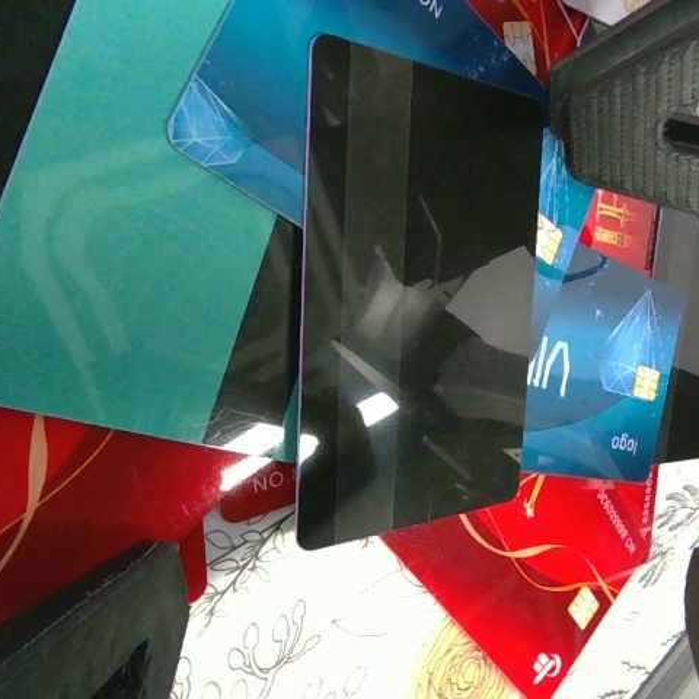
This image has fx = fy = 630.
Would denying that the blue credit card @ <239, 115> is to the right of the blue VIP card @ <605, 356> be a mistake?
No
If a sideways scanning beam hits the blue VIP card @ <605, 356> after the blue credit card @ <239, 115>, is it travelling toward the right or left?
Right
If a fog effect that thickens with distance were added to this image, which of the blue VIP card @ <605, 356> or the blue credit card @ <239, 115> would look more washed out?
The blue VIP card
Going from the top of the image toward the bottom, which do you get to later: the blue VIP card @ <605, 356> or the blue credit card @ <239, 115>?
The blue VIP card
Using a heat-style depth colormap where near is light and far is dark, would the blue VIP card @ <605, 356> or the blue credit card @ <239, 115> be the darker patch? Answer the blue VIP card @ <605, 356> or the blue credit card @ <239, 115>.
The blue VIP card
